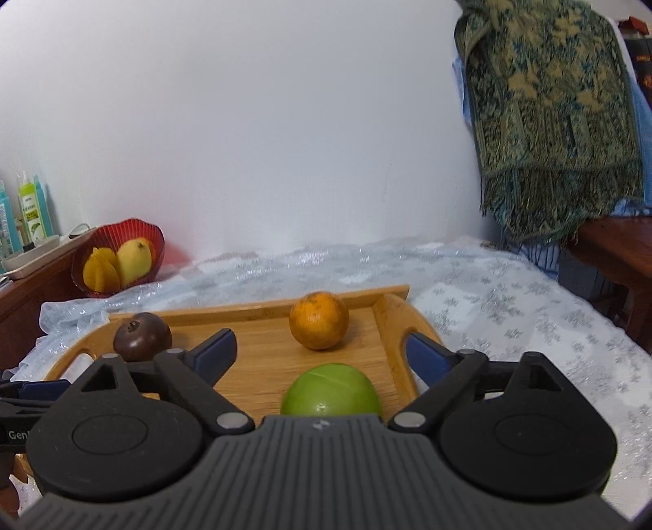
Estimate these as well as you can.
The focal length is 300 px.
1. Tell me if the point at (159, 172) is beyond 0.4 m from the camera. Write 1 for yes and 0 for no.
1
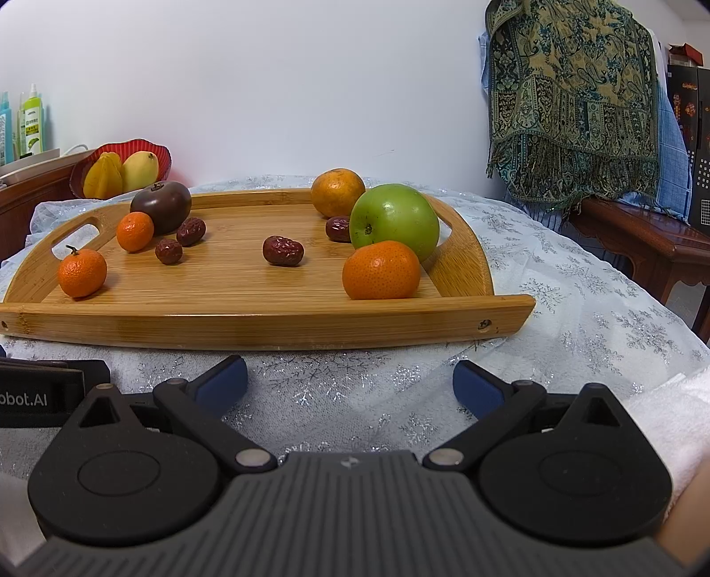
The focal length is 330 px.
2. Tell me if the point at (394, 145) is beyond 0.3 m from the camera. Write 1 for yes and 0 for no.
1
